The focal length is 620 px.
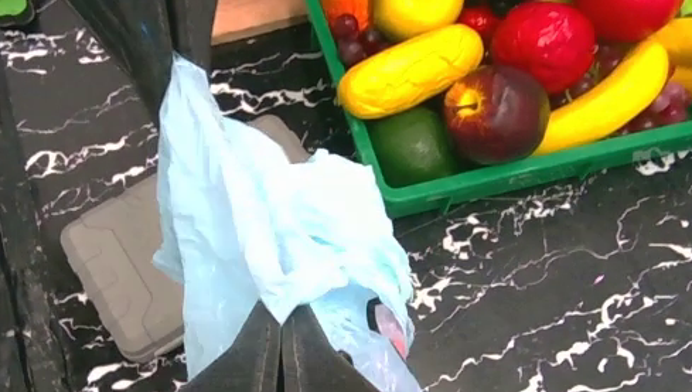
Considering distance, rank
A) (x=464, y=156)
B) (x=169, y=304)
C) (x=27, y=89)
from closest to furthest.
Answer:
(x=169, y=304)
(x=464, y=156)
(x=27, y=89)

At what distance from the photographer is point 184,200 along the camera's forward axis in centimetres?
17.0

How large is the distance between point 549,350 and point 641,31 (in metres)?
0.25

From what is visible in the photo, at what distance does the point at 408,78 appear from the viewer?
1.517ft

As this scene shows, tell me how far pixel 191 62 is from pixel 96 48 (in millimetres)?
441

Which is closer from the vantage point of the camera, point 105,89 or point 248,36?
point 105,89

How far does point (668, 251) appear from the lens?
52.2cm

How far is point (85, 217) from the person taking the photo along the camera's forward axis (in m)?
0.45

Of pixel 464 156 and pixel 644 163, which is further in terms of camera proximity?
pixel 644 163

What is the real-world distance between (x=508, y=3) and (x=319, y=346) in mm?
469

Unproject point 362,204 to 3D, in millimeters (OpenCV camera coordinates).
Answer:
(5, 3, 199)

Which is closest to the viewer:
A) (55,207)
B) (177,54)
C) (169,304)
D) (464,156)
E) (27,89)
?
(177,54)

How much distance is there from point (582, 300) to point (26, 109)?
1.668ft

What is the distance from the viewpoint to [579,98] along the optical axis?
499 millimetres

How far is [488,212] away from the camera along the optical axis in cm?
52.6

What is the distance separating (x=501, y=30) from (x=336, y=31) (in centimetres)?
13.1

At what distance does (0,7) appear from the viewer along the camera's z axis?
22.65 inches

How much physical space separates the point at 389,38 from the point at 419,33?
27 millimetres

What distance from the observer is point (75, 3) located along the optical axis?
0.691 feet

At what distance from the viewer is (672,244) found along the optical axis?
525 millimetres

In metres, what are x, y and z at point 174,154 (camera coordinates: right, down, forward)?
(-0.051, -0.012, 0.178)

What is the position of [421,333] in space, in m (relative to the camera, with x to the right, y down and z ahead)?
(0.056, 0.106, 0.473)
